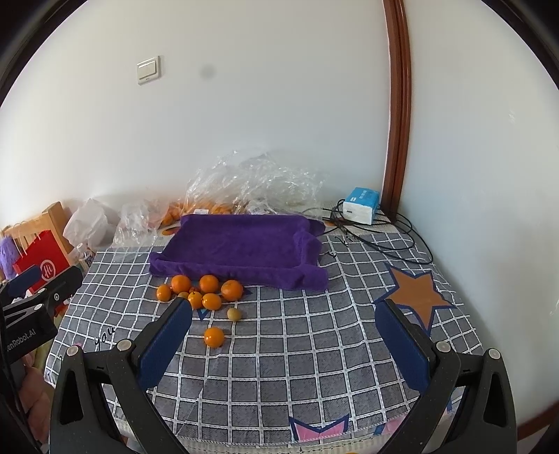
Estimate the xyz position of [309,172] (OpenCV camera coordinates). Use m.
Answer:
(0.070, -0.180, 0.571)

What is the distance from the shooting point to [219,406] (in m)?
0.22

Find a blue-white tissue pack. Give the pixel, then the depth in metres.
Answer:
(361, 205), 0.572 metres

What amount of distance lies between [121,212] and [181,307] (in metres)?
0.66

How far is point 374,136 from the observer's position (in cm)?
62.0

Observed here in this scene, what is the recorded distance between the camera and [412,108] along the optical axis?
0.50m

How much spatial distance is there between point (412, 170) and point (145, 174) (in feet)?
2.98

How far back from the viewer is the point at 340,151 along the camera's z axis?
64.5cm

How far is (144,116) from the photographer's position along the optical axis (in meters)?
0.52

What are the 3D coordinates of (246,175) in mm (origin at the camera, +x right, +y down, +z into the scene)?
(-114, -191, 637)

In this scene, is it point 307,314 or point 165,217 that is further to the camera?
point 165,217

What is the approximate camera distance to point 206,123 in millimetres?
565

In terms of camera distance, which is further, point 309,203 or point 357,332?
point 309,203

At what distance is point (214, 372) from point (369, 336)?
24.5cm

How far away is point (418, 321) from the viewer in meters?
0.31

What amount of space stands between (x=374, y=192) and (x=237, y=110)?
0.50m

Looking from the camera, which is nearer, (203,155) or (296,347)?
(296,347)

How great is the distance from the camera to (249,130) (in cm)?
59.4

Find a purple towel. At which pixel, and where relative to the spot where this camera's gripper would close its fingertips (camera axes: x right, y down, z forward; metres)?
[241,248], offset (-0.102, -0.012, 0.380)
